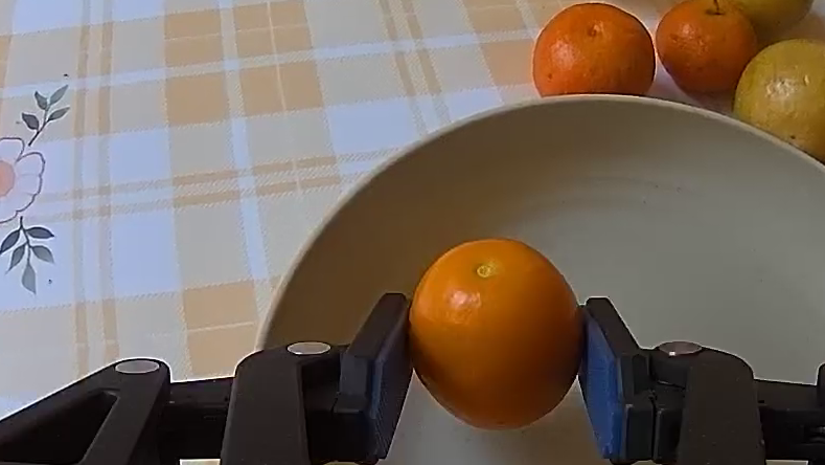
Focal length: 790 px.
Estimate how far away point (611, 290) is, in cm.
21.1
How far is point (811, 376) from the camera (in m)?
0.205
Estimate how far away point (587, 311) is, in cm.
13.9
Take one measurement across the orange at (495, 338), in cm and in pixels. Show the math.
Actual size ≈ 3.4 cm
Opposite edges: (495, 239), (495, 427)
Size in pixels = 427 − 239 = 188 px
